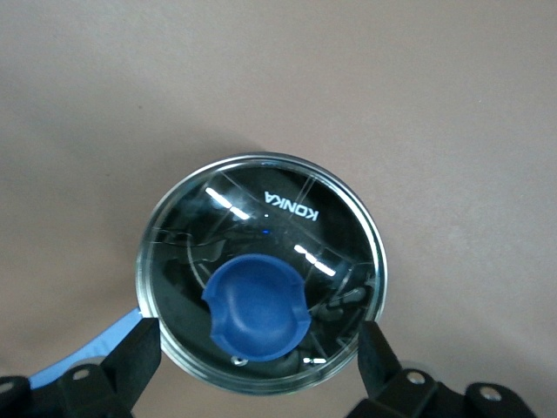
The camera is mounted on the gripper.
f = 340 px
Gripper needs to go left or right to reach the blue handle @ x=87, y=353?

left

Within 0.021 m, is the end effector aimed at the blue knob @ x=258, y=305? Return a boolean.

true

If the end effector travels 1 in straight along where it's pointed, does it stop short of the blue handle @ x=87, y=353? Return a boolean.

true

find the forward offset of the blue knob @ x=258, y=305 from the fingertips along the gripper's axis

2.3 cm

